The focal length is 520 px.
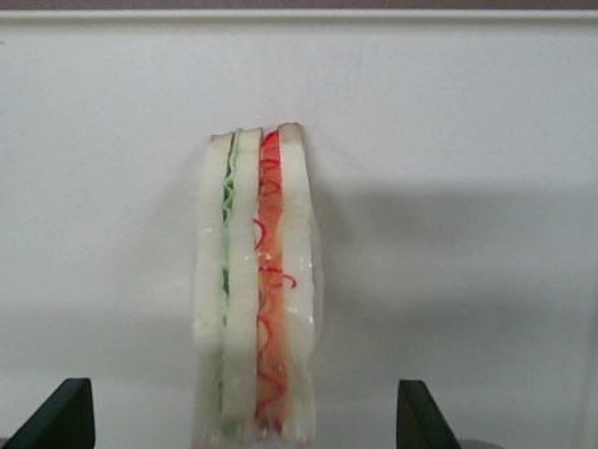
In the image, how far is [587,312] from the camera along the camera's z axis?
0.283 meters

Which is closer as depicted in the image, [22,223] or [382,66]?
[382,66]

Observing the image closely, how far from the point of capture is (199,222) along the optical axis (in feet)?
0.762

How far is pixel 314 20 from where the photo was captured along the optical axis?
250 mm

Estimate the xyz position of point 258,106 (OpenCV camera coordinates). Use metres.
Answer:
(-0.021, -0.059, 0.259)

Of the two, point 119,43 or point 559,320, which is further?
point 559,320

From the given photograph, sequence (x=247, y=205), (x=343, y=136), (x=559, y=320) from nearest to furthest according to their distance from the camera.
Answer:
(x=247, y=205) < (x=343, y=136) < (x=559, y=320)

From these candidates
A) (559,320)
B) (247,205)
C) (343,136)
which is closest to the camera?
(247,205)

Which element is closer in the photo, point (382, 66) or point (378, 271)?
point (382, 66)

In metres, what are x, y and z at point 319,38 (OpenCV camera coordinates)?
(0.010, -0.091, 0.252)

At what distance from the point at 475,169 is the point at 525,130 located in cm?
3.0

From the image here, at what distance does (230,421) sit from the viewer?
0.607 ft

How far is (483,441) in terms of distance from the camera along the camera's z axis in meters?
0.302

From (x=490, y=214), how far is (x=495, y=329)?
6.5cm

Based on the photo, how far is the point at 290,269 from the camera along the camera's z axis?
21.6 cm

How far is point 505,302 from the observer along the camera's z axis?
282 millimetres

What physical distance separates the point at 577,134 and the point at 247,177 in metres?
0.166

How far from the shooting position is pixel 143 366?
0.294m

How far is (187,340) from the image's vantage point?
0.289 m

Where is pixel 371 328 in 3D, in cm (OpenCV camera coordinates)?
(4.0, 5.7, 28.6)

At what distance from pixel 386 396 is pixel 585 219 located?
0.469 ft

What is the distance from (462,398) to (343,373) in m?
0.069

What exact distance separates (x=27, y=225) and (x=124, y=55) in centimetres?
10.5
